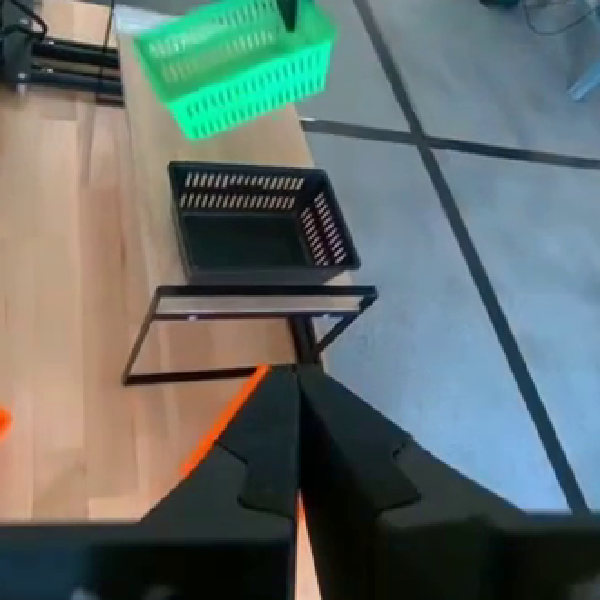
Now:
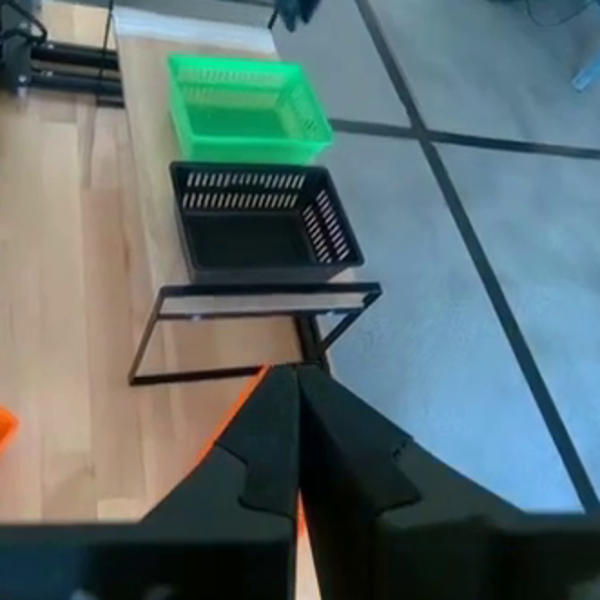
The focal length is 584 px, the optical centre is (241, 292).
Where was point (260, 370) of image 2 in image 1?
[256, 371]
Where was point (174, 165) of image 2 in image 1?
[173, 165]
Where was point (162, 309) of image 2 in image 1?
[158, 308]
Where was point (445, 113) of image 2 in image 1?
[443, 119]
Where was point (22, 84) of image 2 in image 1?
[22, 80]
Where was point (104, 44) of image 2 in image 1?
[104, 42]
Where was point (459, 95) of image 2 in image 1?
[458, 101]
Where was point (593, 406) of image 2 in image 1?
[585, 414]
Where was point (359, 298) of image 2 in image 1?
[355, 301]
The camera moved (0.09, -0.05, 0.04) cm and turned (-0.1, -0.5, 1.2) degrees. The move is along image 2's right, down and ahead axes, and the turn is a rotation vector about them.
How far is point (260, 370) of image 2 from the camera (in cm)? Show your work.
In image 1: (256, 371)
Lens distortion: small
Without the rotation = (256, 371) rotated by (0.1, 0.5, -1.2) degrees = (263, 370)
Disparity in x = 263 - 260 = 3 px, too small to triangulate
Depth by eye ≈ 66.0 cm
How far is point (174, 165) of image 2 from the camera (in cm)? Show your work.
In image 1: (173, 165)
Lens distortion: small
Without the rotation = (173, 165) rotated by (0.1, 0.5, -1.2) degrees = (175, 165)
Disparity in x = 175 - 174 = 1 px, too small to triangulate
Depth by eye ≈ 50.3 cm
